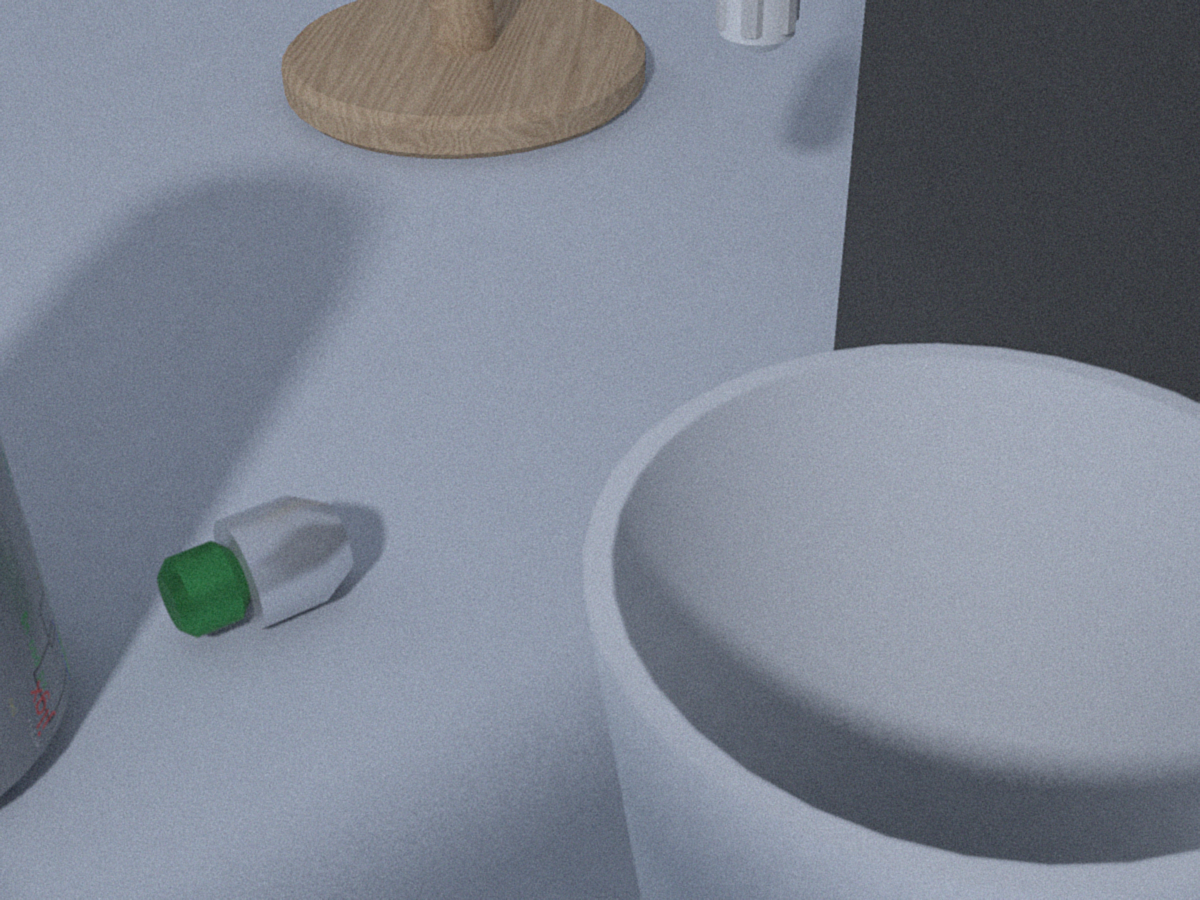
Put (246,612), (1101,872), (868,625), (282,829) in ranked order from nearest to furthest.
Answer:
(1101,872) → (868,625) → (282,829) → (246,612)

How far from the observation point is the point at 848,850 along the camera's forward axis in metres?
0.131

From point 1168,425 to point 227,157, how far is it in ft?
1.154

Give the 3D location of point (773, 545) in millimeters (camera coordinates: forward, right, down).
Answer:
(199, 22, 12)

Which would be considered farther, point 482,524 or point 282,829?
point 482,524

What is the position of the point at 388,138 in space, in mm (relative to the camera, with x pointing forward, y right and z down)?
(465, -64, -94)

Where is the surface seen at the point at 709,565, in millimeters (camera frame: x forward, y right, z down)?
(193, 14, 14)

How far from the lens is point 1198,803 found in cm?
18.9

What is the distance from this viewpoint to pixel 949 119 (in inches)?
11.38

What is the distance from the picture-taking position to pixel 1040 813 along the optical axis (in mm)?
217

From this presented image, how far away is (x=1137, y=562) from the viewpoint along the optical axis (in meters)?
0.192

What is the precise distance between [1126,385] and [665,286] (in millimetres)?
229

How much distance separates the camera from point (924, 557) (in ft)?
0.674

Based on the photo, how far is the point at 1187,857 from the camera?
5.10 inches

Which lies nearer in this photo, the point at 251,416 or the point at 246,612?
the point at 246,612

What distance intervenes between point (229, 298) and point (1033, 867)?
1.035 feet

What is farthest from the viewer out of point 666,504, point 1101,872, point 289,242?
point 289,242

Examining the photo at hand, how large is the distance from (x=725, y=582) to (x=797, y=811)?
2.51 inches

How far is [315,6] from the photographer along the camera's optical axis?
1.878 feet

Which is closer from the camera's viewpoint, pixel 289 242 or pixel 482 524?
pixel 482 524

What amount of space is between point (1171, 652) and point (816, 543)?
4.6 cm

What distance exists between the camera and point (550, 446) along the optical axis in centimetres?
35.1

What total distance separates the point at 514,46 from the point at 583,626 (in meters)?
0.261
